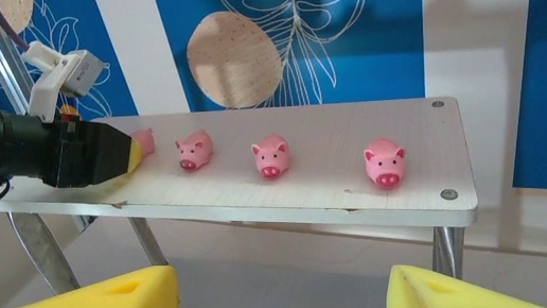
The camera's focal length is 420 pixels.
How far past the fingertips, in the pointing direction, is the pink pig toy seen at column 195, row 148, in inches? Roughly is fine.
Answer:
12 in.
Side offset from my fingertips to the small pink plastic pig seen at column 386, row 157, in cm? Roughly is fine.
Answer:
Right 8 cm.
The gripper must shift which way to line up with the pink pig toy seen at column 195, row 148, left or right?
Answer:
Left.
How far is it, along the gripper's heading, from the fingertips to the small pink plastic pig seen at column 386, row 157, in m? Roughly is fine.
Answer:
0.22 m.
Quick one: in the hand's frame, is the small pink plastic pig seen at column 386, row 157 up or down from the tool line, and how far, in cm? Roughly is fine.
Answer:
Down 9 cm.
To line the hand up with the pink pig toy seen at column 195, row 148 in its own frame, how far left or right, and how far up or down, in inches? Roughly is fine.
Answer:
Left 3 in and down 5 in.
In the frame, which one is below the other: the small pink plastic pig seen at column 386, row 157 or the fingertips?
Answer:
The fingertips.
